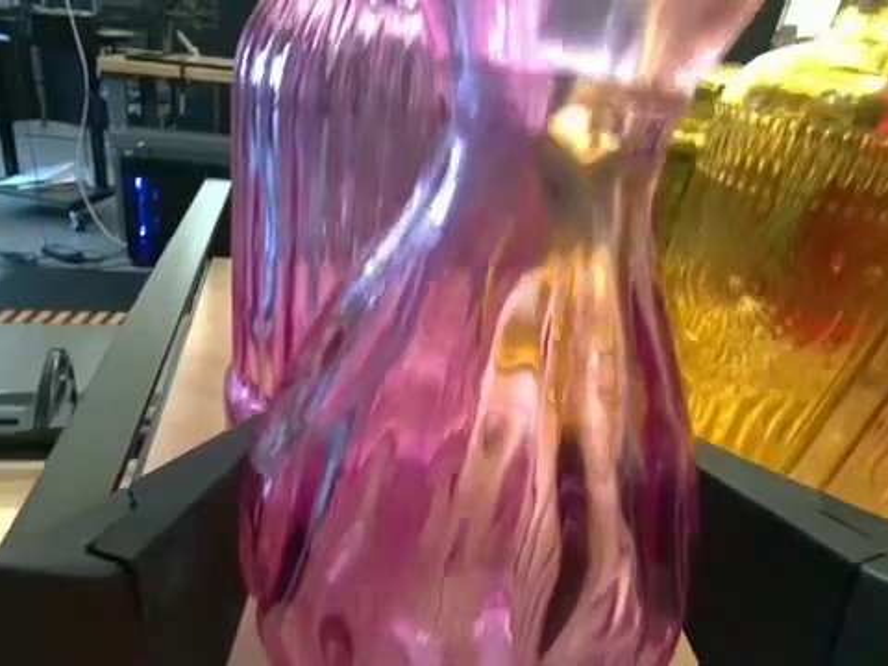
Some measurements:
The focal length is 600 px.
Consider the yellow vase located at x=829, y=267. Is the pink vase located at x=339, y=100 to its right or its left in the image? Answer: Left
Retreating from the pink vase located at x=339, y=100: gripper down or up in the image? Answer: Down
In the camera image, is the yellow vase located at x=829, y=267 up or down from the pink vase located at x=339, y=100? Answer: Down
